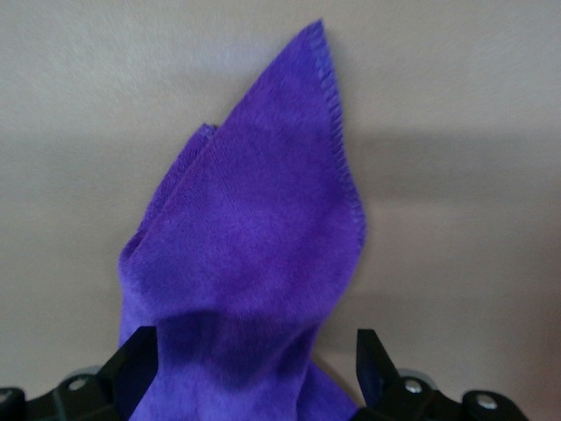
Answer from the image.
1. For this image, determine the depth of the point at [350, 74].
142mm
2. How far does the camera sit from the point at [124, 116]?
150mm
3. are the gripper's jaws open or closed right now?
they're open
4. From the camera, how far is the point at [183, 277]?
151mm
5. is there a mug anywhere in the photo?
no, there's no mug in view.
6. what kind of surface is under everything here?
it's a plain, smooth beige or light grey surface.
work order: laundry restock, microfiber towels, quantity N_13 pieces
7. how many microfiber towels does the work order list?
the work order lists N_13 pieces.
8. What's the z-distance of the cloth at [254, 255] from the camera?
152mm
